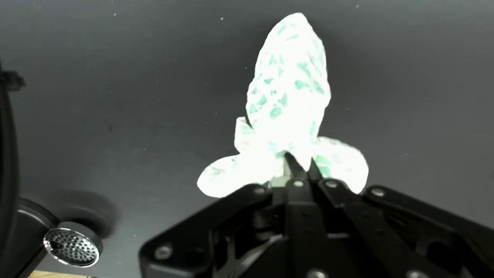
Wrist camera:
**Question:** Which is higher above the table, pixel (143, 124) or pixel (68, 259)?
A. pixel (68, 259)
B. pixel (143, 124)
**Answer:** A. pixel (68, 259)

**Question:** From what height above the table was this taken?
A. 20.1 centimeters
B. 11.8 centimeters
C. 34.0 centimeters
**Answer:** C. 34.0 centimeters

